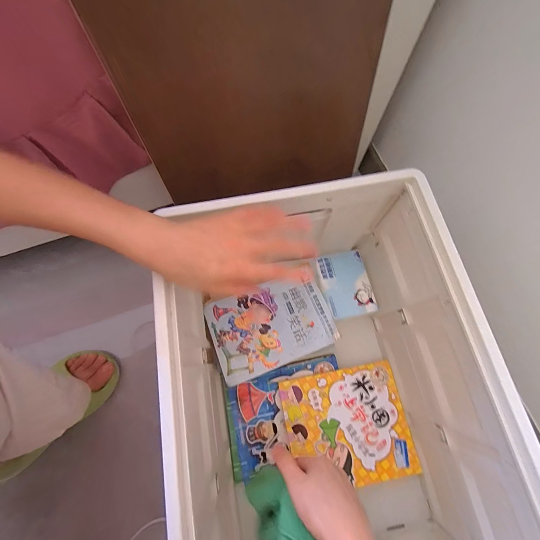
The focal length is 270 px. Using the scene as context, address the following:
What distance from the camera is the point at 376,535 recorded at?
44.9 centimetres

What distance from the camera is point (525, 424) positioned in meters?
0.266

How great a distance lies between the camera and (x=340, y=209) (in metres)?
0.386

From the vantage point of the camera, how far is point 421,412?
1.398 ft

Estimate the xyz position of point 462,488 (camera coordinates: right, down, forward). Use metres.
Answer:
(0.250, 0.284, 0.353)

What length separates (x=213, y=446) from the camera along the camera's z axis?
0.379 meters

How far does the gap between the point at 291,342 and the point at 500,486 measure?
293 millimetres

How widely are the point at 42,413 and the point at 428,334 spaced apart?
0.494 meters

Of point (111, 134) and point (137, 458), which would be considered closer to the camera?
point (111, 134)

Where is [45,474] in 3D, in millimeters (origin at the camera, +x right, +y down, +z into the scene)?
(-404, 369, 491)

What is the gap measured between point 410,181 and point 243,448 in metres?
0.489

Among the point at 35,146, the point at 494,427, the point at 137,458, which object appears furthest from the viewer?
the point at 137,458

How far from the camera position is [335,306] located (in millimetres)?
516

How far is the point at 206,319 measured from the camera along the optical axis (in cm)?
47.6

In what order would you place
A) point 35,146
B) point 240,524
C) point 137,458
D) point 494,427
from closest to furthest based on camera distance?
point 494,427 < point 35,146 < point 240,524 < point 137,458

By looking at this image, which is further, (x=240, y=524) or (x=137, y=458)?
(x=137, y=458)

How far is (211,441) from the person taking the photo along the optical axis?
0.375 metres

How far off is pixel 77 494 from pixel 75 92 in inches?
24.83

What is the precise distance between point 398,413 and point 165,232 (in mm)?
488

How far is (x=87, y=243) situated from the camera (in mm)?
622

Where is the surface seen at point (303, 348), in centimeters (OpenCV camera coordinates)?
(5.6, 13.2, 45.8)

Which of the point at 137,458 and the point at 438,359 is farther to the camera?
the point at 137,458

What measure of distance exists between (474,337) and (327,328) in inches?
8.16
